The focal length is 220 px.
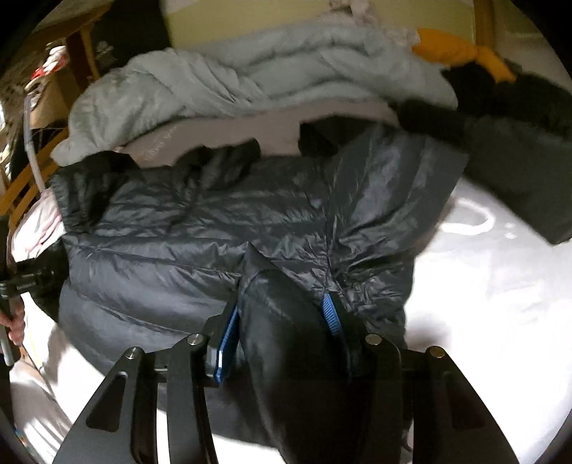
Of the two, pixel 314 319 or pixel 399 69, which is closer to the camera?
pixel 314 319

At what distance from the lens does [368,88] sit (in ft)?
1.631

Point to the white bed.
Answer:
(482,286)

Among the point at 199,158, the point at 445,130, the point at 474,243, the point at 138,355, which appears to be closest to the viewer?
the point at 138,355

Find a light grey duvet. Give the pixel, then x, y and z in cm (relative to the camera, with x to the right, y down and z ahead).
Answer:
[250,82], at (-9.6, -43.3, 48.2)

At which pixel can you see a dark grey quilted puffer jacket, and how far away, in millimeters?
[215, 221], 257 millimeters

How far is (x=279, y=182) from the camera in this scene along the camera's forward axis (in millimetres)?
287

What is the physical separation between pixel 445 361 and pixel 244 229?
220mm

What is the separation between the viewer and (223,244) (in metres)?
0.223

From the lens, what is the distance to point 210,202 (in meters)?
0.288

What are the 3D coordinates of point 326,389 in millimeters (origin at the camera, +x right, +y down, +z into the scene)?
(15, 54, 65)

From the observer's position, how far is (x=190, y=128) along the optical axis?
1.900 ft

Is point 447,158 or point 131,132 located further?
point 131,132

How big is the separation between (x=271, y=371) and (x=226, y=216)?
214 millimetres

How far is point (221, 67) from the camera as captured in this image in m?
0.466

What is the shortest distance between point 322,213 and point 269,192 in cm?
7.9

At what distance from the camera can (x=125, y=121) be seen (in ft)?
1.735

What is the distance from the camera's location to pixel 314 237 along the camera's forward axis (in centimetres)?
21.5

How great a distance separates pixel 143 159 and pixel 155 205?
1.071 ft

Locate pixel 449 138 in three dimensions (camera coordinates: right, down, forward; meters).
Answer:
(0.242, -0.151, 0.230)
